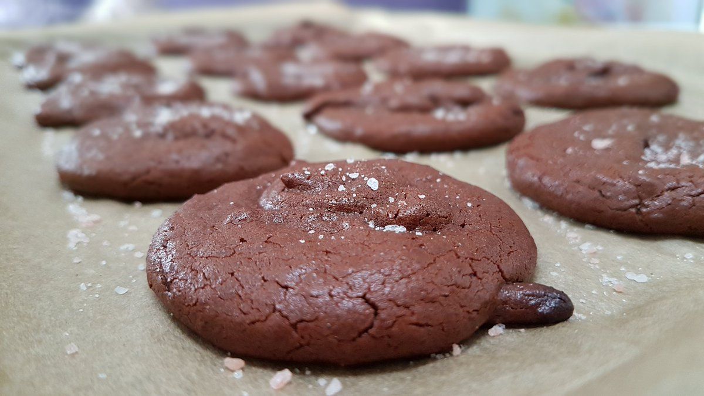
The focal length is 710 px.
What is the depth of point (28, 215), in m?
0.161
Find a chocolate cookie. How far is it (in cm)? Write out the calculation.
Location: (348, 262)
Edge pixels: (147, 262), (534, 262)
Span in the image = 534 - 147 = 387 px
Real span ~ 6.8 cm
Distance from the camera = focal length * real span / span in the image = 710 * 6.8 / 387 = 12.5 cm
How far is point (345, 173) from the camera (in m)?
0.143
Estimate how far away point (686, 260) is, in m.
0.140
